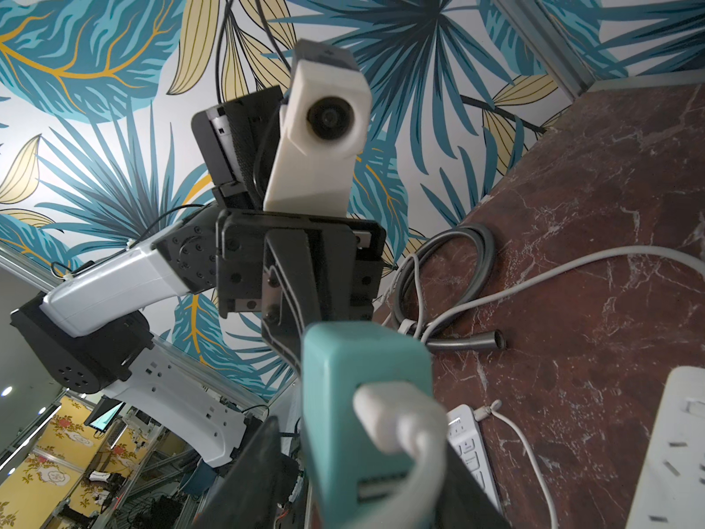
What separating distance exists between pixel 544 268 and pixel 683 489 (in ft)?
0.742

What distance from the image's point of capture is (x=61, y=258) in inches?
26.88

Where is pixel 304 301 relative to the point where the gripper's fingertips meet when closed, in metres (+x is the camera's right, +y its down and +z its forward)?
(-0.019, -0.035, 0.031)

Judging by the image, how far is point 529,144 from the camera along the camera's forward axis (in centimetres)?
59.2

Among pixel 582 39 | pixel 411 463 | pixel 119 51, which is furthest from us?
pixel 119 51

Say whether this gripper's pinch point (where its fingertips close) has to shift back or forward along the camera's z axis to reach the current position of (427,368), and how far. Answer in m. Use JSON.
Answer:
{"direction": "back", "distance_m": 0.022}

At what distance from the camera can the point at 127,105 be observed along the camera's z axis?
1.797ft

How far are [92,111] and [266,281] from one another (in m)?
0.663

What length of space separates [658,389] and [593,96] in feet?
1.428

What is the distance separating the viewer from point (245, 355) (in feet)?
2.609

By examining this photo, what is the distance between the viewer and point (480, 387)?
1.123 ft

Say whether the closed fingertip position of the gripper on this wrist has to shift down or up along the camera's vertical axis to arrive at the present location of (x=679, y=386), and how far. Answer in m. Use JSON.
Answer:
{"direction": "down", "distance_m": 0.024}

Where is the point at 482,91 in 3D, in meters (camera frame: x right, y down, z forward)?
(0.242, -0.300, 0.553)

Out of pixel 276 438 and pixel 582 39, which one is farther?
pixel 582 39

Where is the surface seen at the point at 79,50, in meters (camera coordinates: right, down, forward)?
(-0.486, -0.354, 0.509)

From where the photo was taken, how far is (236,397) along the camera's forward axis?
827 mm

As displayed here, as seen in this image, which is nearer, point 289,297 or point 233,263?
point 289,297

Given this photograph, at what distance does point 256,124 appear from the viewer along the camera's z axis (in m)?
0.205

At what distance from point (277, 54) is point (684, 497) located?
0.665 m

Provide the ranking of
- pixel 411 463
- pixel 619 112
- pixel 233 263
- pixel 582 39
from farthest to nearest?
pixel 582 39 > pixel 619 112 > pixel 233 263 > pixel 411 463

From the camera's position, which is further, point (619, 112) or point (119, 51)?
point (119, 51)

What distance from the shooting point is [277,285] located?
0.507 ft

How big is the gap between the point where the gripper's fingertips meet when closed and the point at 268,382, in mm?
824

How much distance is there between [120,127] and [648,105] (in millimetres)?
842

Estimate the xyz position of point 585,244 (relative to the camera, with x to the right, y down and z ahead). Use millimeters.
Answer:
(259, -21, 336)

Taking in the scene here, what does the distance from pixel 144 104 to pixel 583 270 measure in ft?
2.410

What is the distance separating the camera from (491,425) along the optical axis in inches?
12.14
